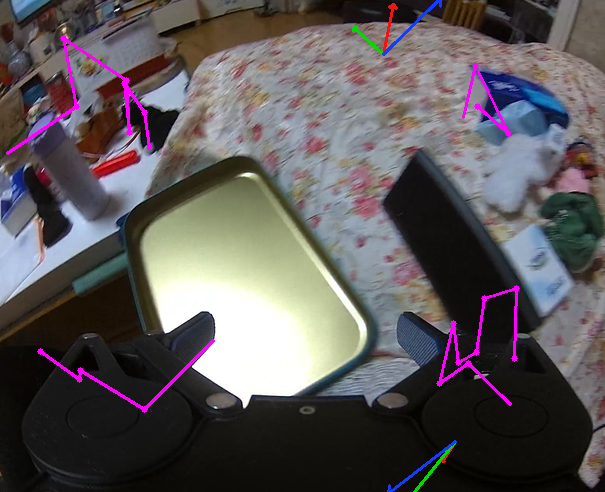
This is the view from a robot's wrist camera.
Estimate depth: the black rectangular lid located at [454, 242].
192 millimeters.
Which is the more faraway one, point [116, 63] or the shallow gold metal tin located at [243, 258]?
Point [116, 63].
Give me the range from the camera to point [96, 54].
450 millimeters.
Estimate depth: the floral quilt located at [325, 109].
339 millimeters.
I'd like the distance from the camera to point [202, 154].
373 millimeters.
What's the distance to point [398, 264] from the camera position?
241 millimeters.
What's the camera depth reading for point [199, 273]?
312 millimeters.
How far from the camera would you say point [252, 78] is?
400 millimeters.
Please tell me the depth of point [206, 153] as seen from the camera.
378 millimeters.
